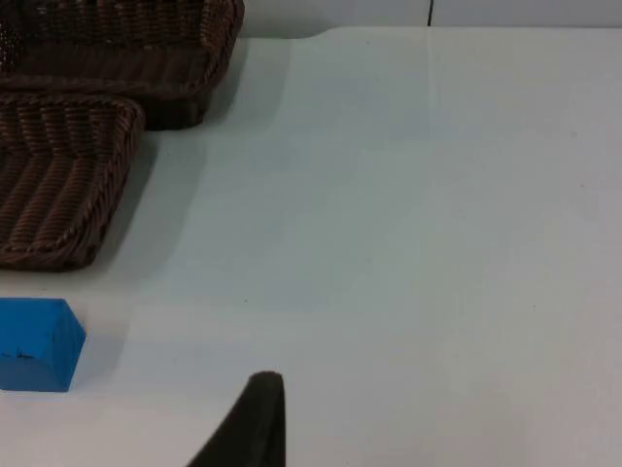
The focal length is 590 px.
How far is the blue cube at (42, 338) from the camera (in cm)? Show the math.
Actual span ≈ 6.6 cm
Edges: (42, 299), (42, 391)
Span in pixels = 391 - 299 = 92 px
Depth = focal length × actual span / span in pixels = 590 × 6.6 / 92 = 42.3 cm
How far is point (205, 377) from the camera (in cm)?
43.4
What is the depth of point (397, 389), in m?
0.421
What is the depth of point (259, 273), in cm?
49.3
